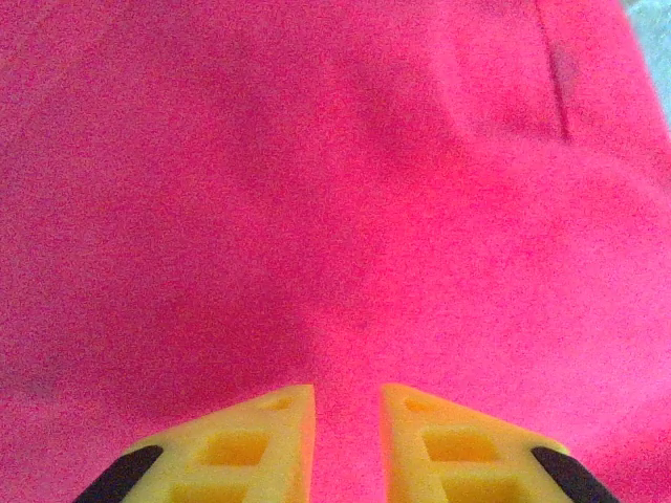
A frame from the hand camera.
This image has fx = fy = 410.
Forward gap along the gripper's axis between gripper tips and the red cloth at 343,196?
23 millimeters.
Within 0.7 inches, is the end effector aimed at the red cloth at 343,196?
No.
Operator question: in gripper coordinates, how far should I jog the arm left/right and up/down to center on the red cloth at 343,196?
Left: 1 millimeter, up: 42 millimeters.
